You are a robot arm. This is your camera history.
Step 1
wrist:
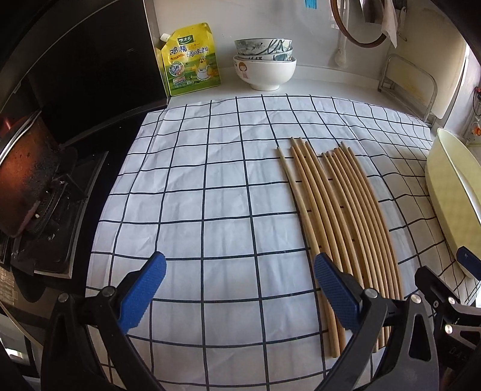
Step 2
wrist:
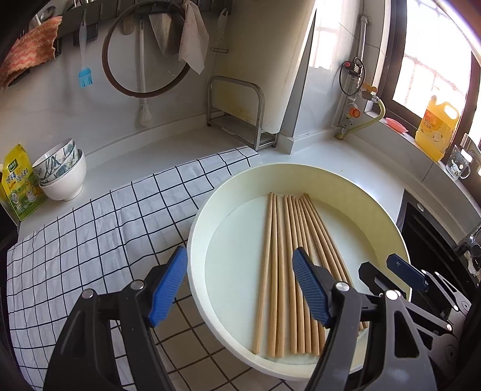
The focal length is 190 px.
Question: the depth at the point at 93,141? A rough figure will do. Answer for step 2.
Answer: The point at 93,141 sits about 338 millimetres away.

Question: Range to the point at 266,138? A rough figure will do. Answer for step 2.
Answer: Maybe 452 millimetres.

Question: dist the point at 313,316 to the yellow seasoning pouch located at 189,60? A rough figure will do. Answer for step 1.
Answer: My estimate is 495 millimetres.

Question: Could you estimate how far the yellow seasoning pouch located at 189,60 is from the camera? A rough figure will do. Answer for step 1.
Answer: Around 320 millimetres.

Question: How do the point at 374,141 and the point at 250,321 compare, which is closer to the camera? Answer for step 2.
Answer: That's the point at 250,321.

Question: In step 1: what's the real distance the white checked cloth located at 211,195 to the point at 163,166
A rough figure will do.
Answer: About 83 millimetres, straight-line.

